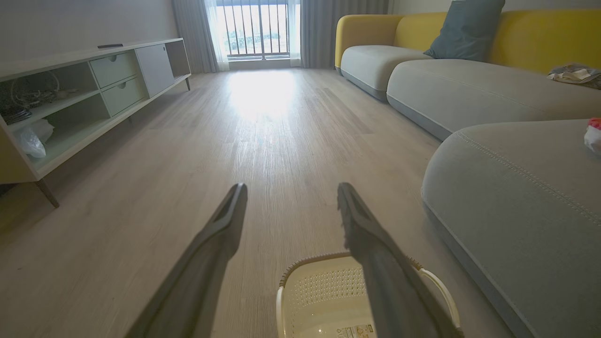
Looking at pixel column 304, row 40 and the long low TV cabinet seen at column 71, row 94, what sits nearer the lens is the long low TV cabinet seen at column 71, row 94.
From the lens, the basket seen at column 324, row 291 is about 52.1 centimetres away.
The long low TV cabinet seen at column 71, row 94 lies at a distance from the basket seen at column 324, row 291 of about 134.2 centimetres.
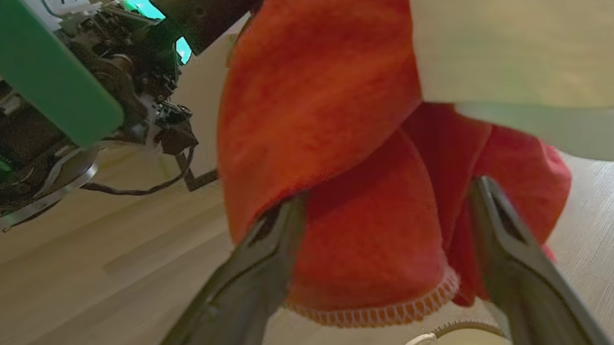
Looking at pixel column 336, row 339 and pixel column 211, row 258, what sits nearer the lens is pixel column 336, row 339.
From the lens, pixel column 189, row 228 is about 140.6 centimetres away.
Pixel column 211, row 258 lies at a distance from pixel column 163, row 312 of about 19.2 centimetres.
